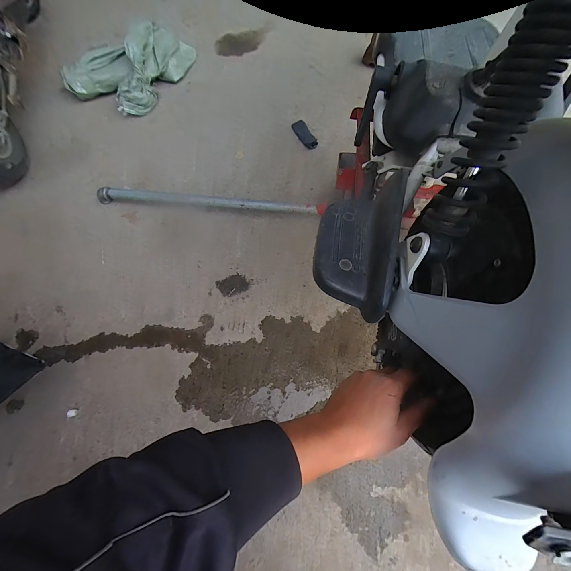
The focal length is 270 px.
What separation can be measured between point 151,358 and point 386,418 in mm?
567

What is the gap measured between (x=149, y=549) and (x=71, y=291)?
2.555 ft

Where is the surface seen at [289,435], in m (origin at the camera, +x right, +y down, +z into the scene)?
(0.004, 0.140, 0.255)

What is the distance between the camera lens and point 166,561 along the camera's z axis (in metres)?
0.168

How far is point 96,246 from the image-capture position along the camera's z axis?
2.595 feet

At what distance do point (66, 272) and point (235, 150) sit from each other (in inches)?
25.28

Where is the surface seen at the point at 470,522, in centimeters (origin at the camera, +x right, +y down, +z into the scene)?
(15.7, 20.1, 23.1)

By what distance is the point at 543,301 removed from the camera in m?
0.185

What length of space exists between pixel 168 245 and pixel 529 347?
0.801 metres

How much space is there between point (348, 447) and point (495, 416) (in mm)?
132

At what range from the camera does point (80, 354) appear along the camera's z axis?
0.667m

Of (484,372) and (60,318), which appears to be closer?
(484,372)

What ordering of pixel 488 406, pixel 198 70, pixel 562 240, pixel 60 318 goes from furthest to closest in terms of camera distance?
pixel 198 70 > pixel 60 318 > pixel 488 406 > pixel 562 240

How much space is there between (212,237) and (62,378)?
50.3cm

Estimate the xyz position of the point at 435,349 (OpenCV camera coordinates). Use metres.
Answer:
(0.141, 0.060, 0.255)

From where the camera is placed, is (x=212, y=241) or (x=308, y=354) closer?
(x=308, y=354)

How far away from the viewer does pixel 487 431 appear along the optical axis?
0.205 metres

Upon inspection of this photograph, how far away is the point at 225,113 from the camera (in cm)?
104.0

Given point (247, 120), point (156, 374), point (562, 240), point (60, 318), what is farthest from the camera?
point (247, 120)

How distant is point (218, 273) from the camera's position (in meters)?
0.751

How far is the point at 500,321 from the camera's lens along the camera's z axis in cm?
20.8

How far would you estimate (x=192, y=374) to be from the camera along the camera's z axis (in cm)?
63.8

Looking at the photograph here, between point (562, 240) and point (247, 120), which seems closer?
point (562, 240)
